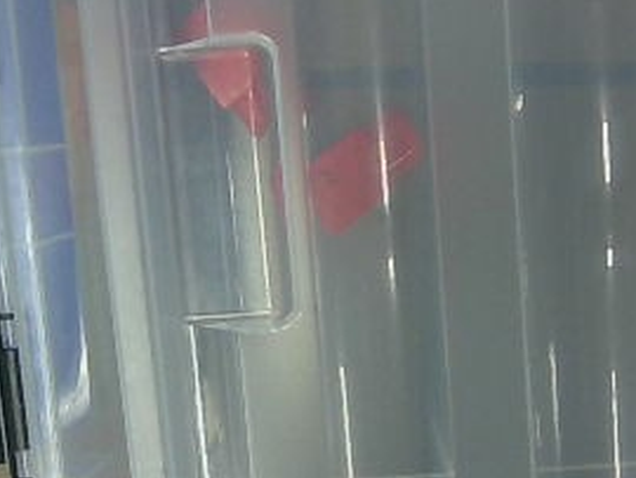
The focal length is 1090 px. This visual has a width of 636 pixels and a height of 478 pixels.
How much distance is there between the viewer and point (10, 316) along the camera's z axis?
1.064 ft

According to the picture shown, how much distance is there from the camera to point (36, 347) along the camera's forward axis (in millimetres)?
323

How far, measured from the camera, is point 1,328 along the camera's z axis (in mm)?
326

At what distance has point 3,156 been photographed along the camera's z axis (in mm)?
316
